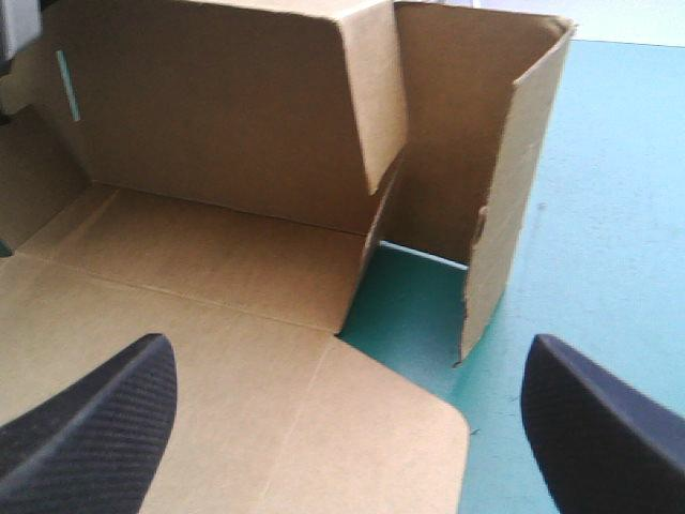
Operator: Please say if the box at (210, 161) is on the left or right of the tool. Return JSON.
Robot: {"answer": "left"}
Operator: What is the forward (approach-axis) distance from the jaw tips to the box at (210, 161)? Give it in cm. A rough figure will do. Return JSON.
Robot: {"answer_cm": 30}
